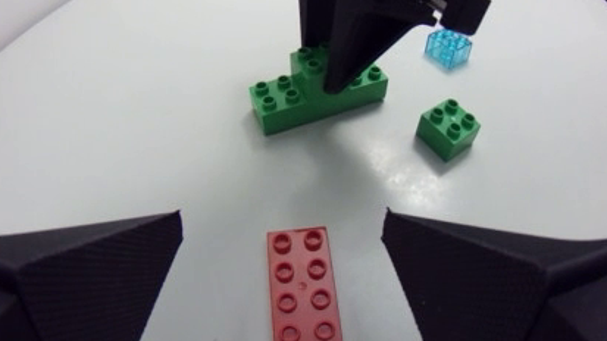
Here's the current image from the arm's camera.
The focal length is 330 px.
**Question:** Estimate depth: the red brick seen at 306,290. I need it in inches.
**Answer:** approximately 6.1 inches

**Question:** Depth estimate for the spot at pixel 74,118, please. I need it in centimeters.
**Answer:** approximately 24.4 centimeters

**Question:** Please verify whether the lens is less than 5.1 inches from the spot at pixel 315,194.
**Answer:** no

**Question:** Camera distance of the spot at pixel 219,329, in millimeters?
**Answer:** approximately 152 millimeters

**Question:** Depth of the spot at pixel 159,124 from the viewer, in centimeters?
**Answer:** approximately 23.5 centimeters

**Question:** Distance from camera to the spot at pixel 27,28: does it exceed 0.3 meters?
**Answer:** yes

